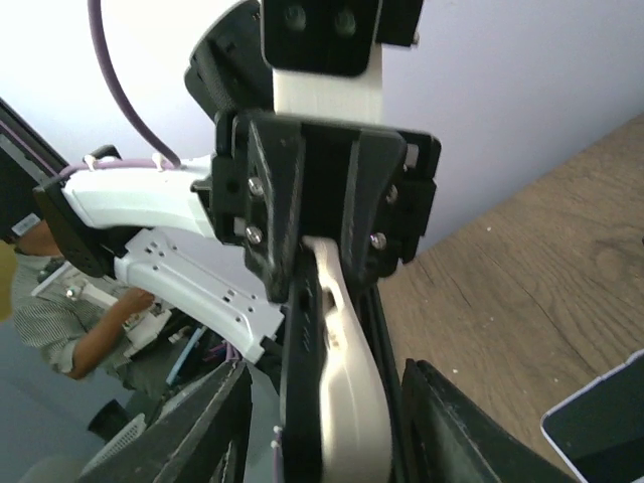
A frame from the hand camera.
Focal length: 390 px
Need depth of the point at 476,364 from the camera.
0.430 m
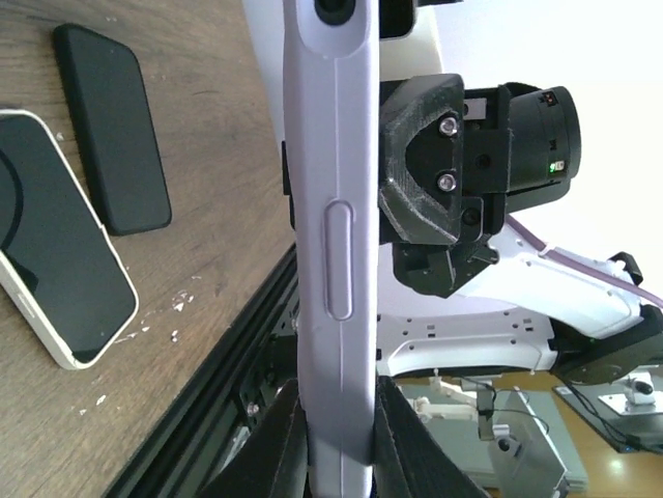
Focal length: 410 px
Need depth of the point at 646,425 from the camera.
0.681 m
